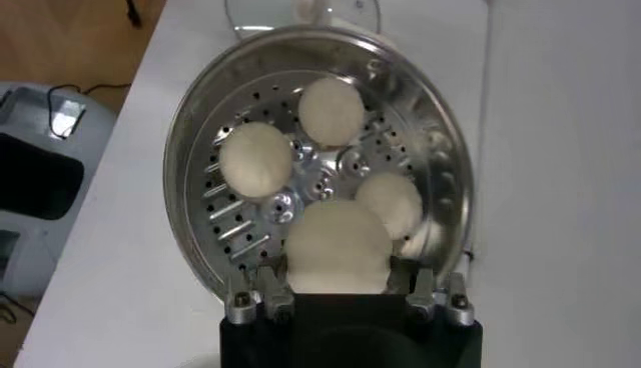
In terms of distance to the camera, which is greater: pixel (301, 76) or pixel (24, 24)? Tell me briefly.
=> Of pixel (301, 76) and pixel (24, 24), the one farther from the camera is pixel (24, 24).
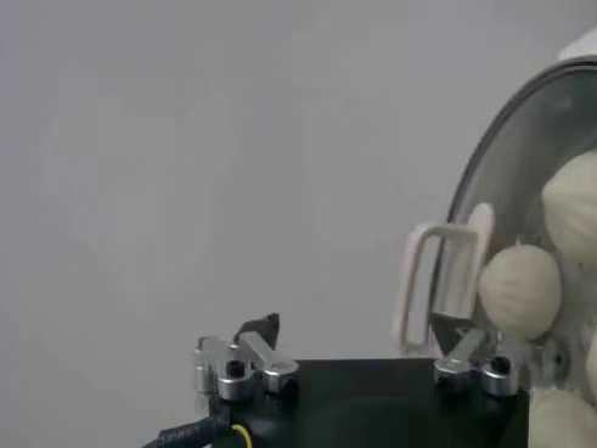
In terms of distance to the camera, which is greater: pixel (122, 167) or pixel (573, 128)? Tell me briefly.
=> Of pixel (122, 167) and pixel (573, 128), the one farther from the camera is pixel (122, 167).
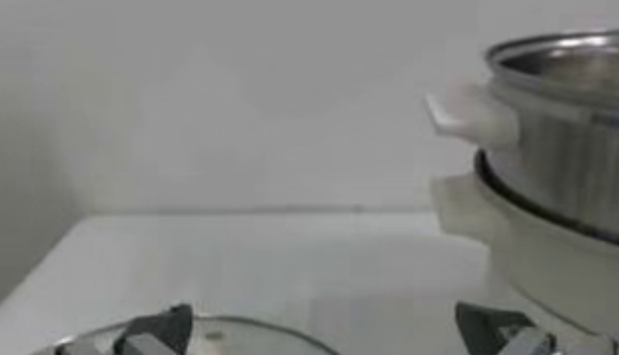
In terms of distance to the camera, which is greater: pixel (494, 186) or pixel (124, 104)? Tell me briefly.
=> Of pixel (494, 186) and pixel (124, 104), the one farther from the camera is pixel (124, 104).
